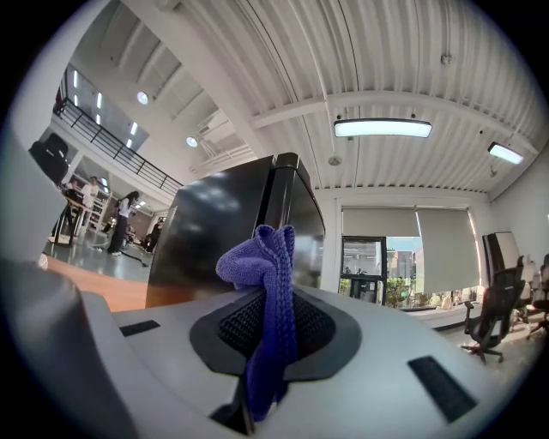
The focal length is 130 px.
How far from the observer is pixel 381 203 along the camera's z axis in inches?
99.97

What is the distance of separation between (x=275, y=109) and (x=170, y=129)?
21.597ft

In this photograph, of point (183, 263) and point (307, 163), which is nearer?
point (183, 263)

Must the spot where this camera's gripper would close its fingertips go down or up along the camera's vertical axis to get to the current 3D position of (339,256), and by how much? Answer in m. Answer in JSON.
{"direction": "down", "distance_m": 0.670}

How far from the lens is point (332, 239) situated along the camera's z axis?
263.5 centimetres

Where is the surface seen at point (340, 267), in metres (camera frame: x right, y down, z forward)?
(1.225, 0.918, 2.388)

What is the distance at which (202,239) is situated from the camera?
0.177m

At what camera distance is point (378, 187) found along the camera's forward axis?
247.6 centimetres

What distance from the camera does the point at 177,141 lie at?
4.852m

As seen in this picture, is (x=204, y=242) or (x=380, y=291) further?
(x=380, y=291)

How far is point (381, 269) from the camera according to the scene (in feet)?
7.250

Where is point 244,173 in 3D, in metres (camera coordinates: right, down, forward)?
(-0.057, -0.078, 0.201)

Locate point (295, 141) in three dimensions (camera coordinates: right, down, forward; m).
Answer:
(0.273, -1.313, 1.922)

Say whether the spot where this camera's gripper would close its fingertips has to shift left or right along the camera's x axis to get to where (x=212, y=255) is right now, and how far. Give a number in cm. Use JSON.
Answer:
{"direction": "left", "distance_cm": 8.0}

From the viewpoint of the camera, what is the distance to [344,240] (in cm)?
274.7

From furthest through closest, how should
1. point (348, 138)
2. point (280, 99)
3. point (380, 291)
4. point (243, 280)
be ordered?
point (380, 291) → point (348, 138) → point (280, 99) → point (243, 280)

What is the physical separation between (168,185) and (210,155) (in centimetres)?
259.8

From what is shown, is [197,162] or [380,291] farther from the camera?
[197,162]

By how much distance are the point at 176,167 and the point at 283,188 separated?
25.288ft

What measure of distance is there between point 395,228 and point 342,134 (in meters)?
2.435

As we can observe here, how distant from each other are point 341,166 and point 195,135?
649.2 cm

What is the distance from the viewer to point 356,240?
2630 mm

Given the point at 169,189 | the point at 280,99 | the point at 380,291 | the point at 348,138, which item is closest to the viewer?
the point at 280,99

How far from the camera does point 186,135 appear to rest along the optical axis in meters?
5.048

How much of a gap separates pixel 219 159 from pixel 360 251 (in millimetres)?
6504

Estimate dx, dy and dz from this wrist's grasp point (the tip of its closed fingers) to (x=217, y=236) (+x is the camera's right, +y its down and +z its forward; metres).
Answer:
(-0.075, -0.033, 0.057)

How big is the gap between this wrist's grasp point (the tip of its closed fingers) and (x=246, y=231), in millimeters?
64
